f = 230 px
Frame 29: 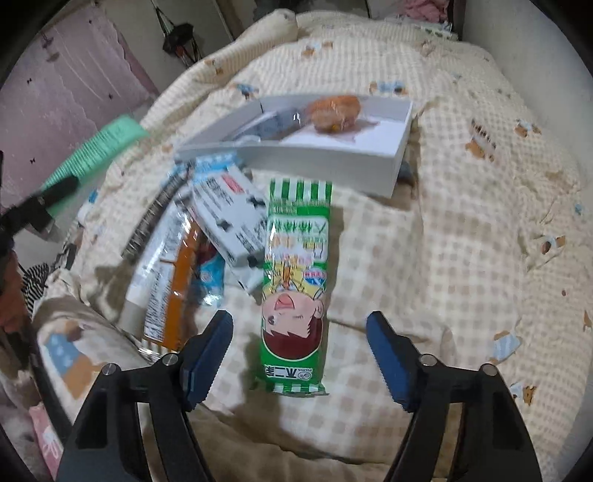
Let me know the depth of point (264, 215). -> Around 15.3 centimeters.
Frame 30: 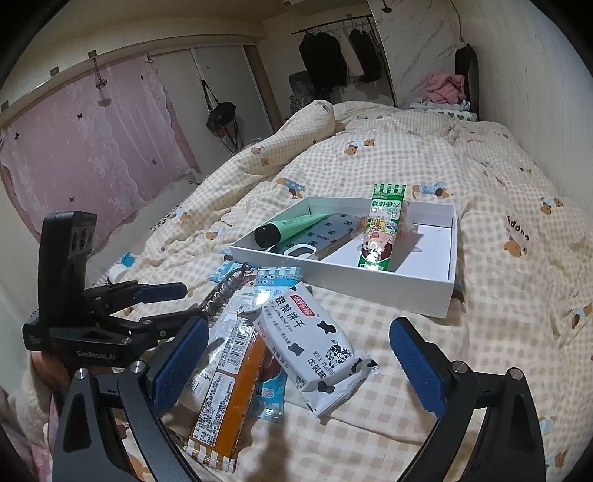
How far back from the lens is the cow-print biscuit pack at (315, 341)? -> 14.6 centimeters, roughly.
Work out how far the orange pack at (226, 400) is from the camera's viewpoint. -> The camera is 13.1 centimeters from the orange pack at (226, 400).
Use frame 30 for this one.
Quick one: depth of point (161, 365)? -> Around 6.6 centimeters.
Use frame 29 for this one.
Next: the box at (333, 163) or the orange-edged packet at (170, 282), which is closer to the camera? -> The orange-edged packet, by the look of it.
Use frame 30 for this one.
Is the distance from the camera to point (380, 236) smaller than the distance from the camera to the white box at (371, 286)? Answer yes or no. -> no
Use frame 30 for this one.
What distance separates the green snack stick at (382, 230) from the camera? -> I'd estimate 24.2 centimeters.
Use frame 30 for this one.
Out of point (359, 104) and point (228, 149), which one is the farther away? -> Point (228, 149) is the more distant one.
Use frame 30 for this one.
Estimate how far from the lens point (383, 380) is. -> Close to 13.2 centimeters.
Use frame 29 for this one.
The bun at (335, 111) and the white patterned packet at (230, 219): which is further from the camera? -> The bun is deeper.
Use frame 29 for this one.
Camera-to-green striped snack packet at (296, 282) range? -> The green striped snack packet at (296, 282) sits about 12.9 centimeters away.
